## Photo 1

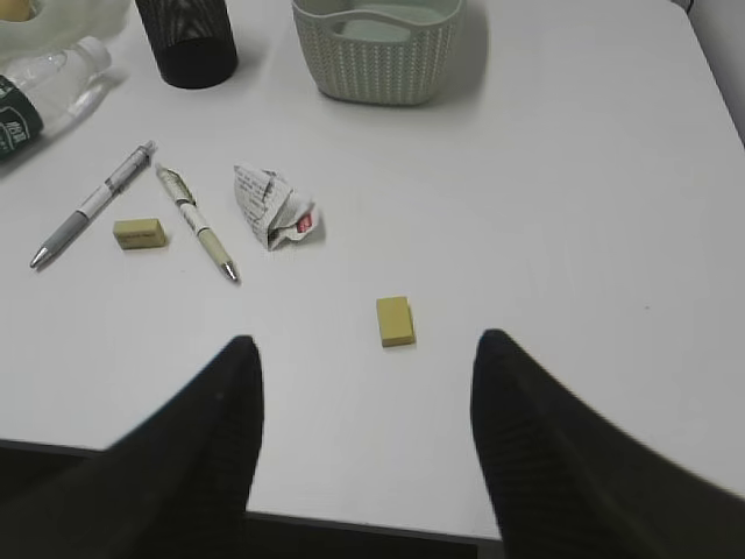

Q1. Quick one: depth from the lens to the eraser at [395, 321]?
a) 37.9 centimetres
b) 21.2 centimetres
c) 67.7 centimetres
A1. a

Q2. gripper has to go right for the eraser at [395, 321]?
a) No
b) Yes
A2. b

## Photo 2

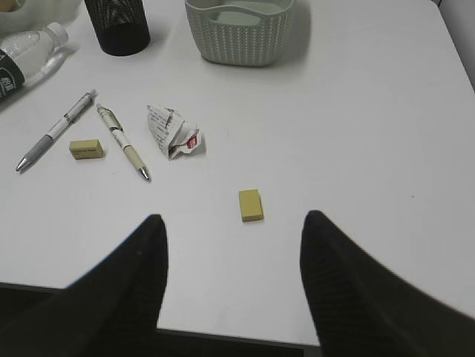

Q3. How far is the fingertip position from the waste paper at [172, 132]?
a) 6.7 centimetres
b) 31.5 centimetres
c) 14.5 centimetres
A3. b

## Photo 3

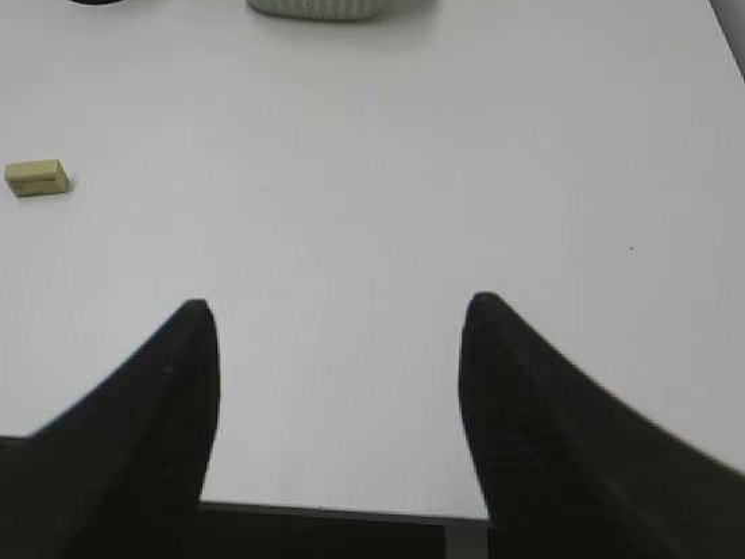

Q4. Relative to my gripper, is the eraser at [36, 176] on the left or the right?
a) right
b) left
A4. b

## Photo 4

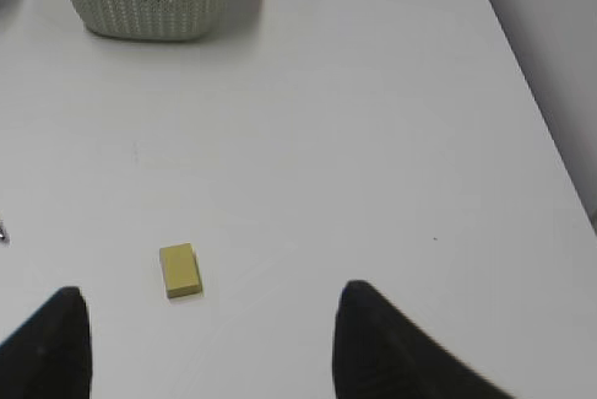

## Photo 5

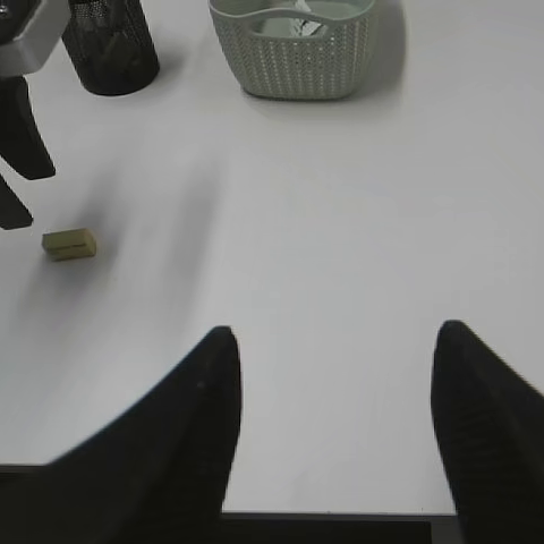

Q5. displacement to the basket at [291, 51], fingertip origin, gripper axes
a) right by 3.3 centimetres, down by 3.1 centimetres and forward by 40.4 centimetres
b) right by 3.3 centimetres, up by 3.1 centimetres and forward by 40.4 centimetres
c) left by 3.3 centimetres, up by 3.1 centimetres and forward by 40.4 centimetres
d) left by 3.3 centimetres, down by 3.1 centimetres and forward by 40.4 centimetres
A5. c

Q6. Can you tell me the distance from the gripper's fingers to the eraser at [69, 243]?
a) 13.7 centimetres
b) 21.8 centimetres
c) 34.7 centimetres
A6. c

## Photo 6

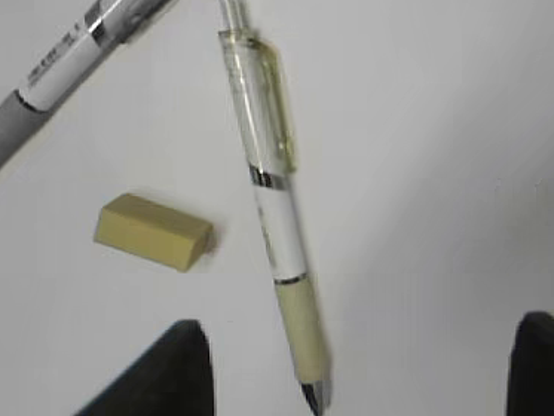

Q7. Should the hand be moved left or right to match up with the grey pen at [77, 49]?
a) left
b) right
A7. a

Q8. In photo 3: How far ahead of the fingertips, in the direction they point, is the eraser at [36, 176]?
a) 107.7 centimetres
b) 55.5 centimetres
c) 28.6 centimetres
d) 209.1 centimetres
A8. c

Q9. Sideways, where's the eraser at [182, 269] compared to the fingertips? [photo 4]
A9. Left by 1.8 centimetres.

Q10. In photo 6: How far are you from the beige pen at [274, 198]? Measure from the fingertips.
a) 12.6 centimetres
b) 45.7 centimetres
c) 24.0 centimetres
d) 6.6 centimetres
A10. a

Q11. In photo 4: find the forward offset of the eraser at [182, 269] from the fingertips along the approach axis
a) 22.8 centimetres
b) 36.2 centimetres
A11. a

